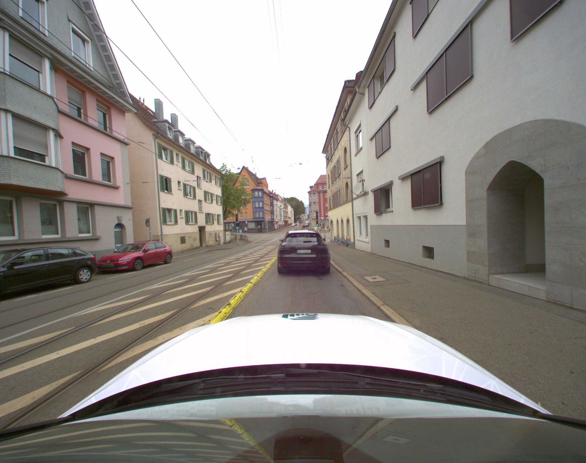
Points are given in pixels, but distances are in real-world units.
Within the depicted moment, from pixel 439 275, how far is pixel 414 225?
2423mm

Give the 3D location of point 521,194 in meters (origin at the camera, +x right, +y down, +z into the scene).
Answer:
(5.22, -0.80, 5.09)

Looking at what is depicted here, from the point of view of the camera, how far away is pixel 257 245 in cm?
2838

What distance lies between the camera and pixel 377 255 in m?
11.6

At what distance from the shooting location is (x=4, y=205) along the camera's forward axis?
955 centimetres

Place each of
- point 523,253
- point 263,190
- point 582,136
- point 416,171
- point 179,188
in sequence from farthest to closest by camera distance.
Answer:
point 263,190
point 179,188
point 416,171
point 523,253
point 582,136

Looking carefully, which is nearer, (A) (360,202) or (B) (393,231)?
(B) (393,231)

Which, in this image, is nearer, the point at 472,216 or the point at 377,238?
the point at 472,216

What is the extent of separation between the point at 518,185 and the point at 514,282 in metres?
2.17

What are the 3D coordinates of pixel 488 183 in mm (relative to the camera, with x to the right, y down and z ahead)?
(4283, -1020, 4899)

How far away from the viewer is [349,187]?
18.6m

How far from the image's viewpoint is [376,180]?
38.4ft

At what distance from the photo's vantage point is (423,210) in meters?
7.52

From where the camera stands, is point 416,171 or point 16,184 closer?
point 416,171

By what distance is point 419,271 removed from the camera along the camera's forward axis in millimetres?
6985

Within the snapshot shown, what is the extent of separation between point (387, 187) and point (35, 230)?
16703 mm

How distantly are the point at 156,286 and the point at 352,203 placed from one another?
1427 centimetres

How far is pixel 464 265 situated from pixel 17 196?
17.0 meters

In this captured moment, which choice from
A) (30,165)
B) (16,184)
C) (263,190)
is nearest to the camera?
(16,184)

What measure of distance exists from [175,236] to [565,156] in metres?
24.2

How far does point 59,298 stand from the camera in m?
6.02

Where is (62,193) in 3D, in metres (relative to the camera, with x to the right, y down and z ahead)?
(-11.83, -1.81, 11.05)

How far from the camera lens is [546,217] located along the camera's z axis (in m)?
3.75
